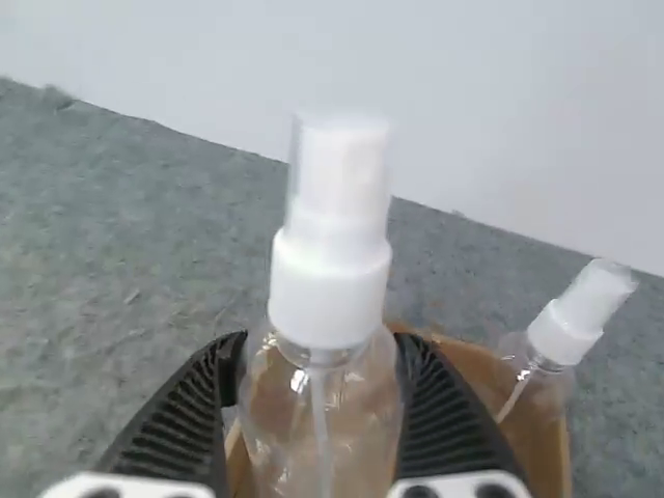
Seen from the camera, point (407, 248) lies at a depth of 38.8 cm.
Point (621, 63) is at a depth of 30.4 cm.
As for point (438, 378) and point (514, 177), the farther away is point (514, 177).
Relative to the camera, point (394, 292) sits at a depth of 35.5 cm.
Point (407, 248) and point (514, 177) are 10.4 cm apart.
